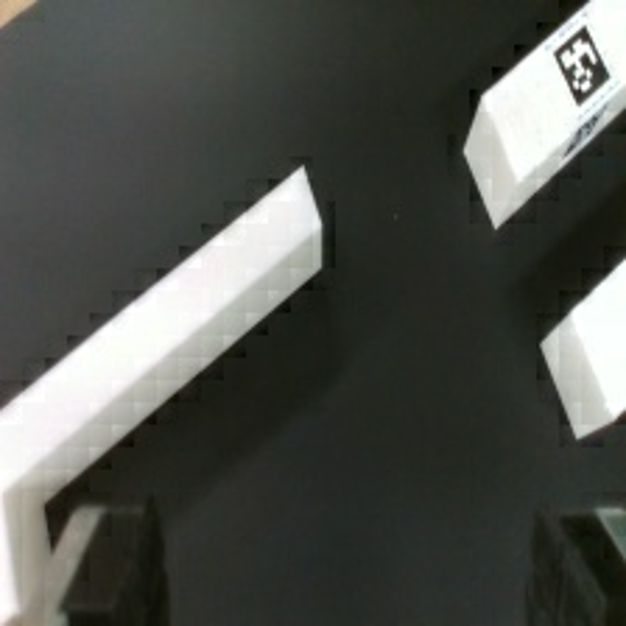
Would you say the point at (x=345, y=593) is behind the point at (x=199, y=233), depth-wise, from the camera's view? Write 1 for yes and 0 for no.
0

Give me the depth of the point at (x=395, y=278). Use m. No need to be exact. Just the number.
0.23

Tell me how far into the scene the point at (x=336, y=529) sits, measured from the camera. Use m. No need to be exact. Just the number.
0.21

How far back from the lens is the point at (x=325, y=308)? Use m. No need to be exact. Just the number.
0.23

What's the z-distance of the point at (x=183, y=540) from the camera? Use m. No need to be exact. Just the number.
0.21

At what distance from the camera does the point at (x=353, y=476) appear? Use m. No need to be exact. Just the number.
0.22

